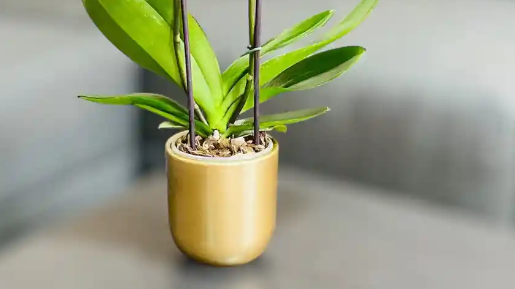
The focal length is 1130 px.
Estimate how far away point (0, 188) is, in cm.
158.7
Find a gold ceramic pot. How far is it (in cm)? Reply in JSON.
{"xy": [221, 204], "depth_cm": 105.0}
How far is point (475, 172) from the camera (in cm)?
150.4
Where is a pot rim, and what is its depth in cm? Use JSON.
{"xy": [217, 160], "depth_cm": 104.6}
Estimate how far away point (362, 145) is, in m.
1.585
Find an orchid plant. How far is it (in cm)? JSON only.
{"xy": [164, 8], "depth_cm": 109.6}
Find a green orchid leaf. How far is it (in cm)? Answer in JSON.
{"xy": [145, 22], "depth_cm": 107.7}
